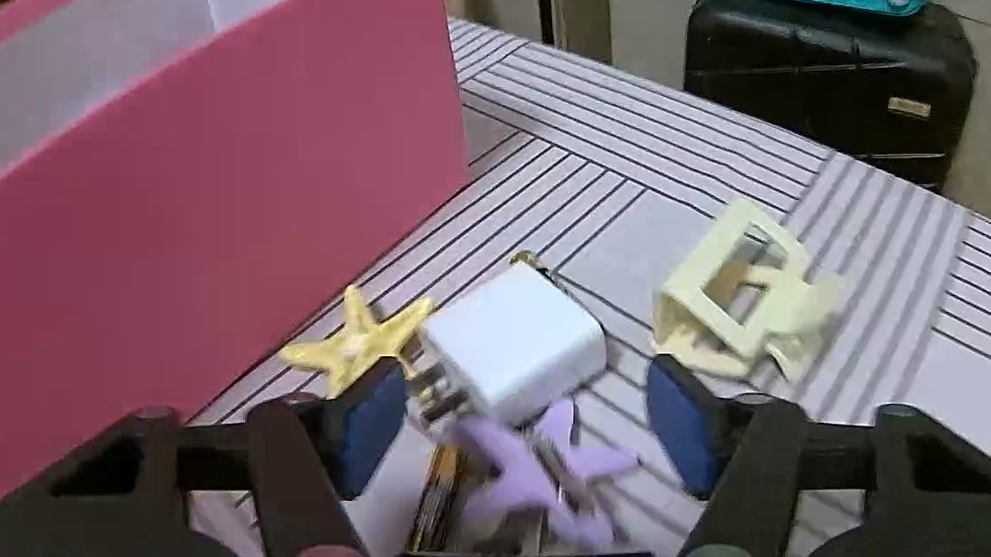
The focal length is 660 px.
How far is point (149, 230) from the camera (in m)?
0.164
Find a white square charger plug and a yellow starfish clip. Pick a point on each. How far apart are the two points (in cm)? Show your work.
White square charger plug: pixel (520, 348), depth ≈ 19.4 cm
Yellow starfish clip: pixel (360, 338), depth ≈ 21.7 cm
Difference in the image plane ≈ 5.5 cm
Depth difference = 21.7 - 19.4 = 2.3 cm
Distance = √(difference in the image plane² + depth difference²) = √(5.5² + 2.3²) = 6.0 cm
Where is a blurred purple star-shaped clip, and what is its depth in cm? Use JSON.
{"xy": [533, 473], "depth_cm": 17.4}
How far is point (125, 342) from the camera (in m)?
0.168
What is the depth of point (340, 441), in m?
0.097
